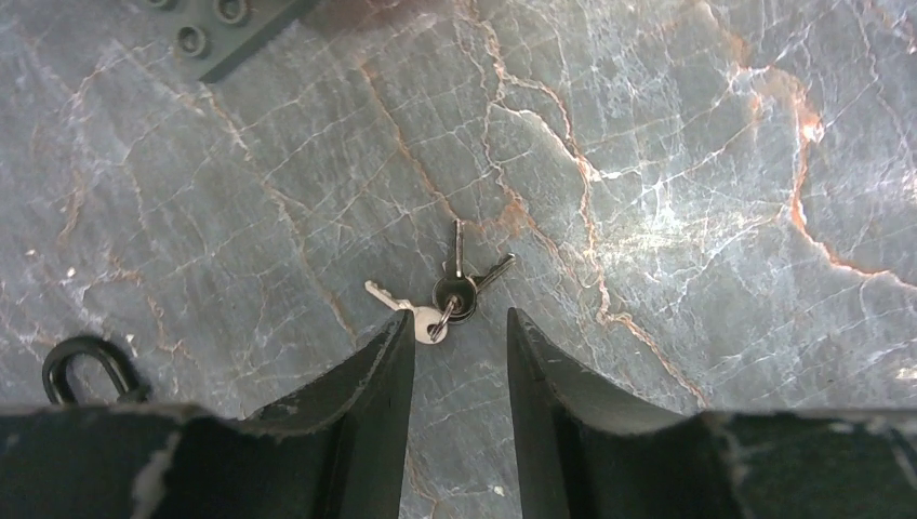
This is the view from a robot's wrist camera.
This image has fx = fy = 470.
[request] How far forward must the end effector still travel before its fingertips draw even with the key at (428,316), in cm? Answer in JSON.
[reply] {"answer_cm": 0.8}
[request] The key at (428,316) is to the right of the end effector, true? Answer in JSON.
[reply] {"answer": false}
